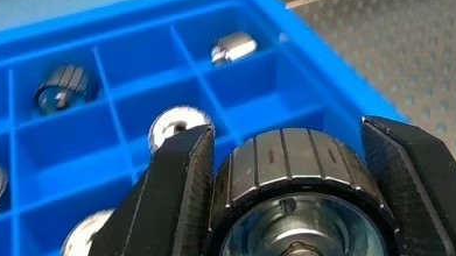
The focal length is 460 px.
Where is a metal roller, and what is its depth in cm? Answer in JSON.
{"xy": [302, 249], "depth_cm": 7.4}
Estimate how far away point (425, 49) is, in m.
0.348
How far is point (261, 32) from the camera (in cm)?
30.0
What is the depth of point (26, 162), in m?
0.232
